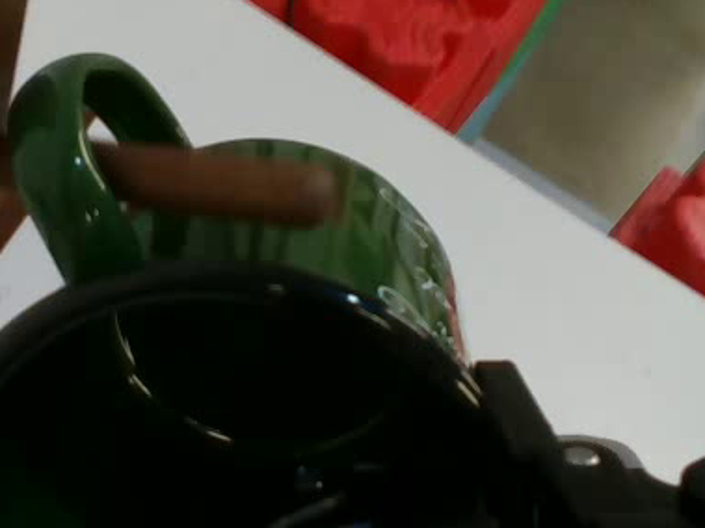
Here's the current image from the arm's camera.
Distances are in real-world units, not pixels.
the spot at (575, 183) / the spot at (477, 233) distance: 1.034 m
the spot at (257, 196) / the spot at (449, 17) distance: 0.700 m
the spot at (328, 75) / the spot at (15, 4) distance: 0.515 m
